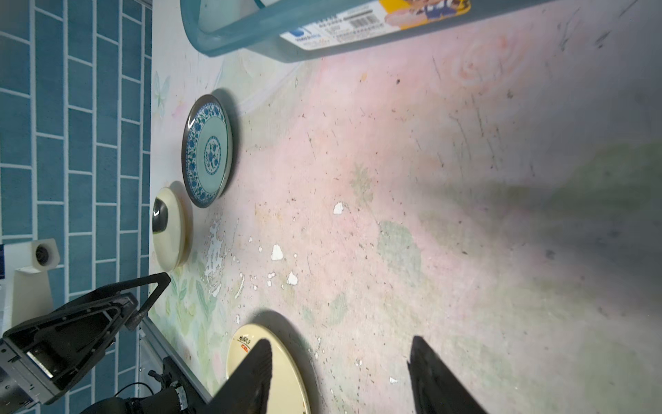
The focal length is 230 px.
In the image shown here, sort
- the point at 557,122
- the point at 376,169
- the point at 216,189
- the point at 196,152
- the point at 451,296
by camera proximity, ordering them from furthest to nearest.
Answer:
the point at 196,152 → the point at 216,189 → the point at 376,169 → the point at 451,296 → the point at 557,122

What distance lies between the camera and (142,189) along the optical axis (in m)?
0.59

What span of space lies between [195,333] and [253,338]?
0.644 ft

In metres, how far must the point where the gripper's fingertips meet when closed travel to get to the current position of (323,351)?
0.15

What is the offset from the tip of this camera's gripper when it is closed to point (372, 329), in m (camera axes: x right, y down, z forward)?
(0.032, 0.040, 0.100)

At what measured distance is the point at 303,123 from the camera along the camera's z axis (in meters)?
0.24

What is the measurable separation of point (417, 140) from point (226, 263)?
11.80 inches

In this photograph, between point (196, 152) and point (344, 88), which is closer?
point (344, 88)

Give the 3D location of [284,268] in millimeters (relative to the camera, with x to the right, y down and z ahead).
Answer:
(-55, 57, 263)

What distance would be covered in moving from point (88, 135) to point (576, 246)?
30.94 inches

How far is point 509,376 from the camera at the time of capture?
139mm

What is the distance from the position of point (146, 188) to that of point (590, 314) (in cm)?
78.1

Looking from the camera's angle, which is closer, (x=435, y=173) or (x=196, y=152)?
(x=435, y=173)

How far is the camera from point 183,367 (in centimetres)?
43.2

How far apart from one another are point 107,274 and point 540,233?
2.586ft

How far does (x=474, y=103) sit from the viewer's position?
149 mm

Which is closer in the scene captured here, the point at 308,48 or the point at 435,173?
the point at 435,173

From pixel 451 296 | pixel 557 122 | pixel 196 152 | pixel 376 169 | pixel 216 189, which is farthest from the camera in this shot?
pixel 196 152

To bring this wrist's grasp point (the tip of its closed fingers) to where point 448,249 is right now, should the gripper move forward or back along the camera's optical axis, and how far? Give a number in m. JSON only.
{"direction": "forward", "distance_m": 0.064}

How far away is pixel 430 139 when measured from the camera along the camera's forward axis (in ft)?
0.54

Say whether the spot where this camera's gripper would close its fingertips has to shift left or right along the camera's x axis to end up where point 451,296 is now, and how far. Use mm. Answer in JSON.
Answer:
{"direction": "right", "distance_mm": 80}

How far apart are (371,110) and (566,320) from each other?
17.7cm

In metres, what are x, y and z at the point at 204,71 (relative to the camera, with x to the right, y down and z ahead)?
(-0.211, -0.217, 0.381)

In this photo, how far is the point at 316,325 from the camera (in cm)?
23.4

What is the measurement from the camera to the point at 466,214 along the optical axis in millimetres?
152

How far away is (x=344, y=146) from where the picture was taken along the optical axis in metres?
0.21

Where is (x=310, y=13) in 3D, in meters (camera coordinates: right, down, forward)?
(-0.012, -0.098, 0.122)
